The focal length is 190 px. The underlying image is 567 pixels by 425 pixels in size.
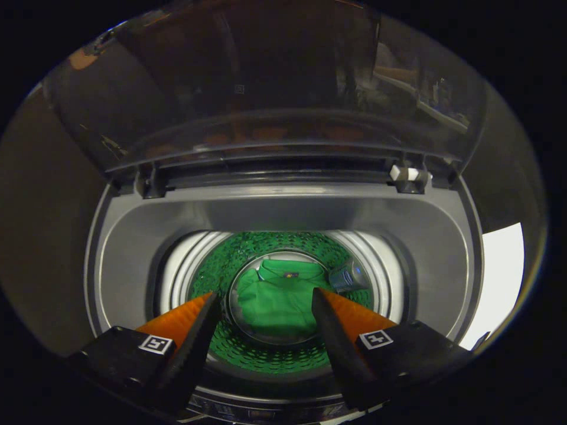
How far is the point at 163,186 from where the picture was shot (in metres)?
0.14

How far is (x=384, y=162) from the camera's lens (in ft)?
0.47

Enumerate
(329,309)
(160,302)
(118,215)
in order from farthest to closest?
(160,302) → (118,215) → (329,309)

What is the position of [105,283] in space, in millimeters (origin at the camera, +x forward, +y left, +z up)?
(100, 149, -68)

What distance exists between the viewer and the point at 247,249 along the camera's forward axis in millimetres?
206

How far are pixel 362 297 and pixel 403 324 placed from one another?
0.12m

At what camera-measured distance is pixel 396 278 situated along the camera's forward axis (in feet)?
0.57

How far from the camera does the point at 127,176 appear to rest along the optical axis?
0.15 metres

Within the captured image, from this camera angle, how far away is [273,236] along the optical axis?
20.9 centimetres

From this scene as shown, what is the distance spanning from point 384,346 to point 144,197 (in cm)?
20.9

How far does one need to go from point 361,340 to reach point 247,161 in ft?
0.52

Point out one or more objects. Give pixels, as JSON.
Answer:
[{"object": "green garment", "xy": [273, 298]}, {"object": "drum", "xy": [236, 254]}, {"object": "top-loading washing machine", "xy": [129, 259]}, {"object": "plain wall", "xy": [35, 236]}, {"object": "small grey fitting", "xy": [348, 274]}]

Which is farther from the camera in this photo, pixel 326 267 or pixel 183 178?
pixel 326 267

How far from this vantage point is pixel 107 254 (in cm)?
11.3

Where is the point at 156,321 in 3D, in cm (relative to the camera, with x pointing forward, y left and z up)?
(8.0, 7.5, -7.6)

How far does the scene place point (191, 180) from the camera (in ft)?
0.49

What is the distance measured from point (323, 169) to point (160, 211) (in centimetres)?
14.8
